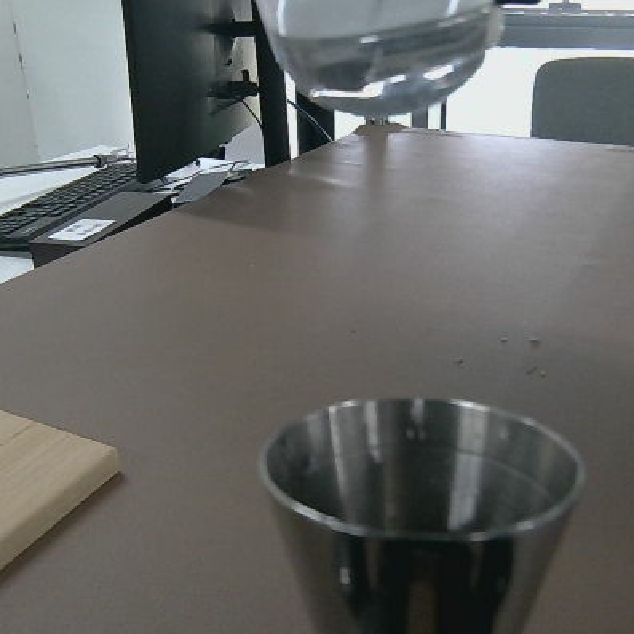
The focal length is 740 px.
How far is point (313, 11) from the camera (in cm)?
13.9
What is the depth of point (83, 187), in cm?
128.8
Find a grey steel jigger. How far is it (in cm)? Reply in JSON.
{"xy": [425, 513], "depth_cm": 12.5}
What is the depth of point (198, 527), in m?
0.39
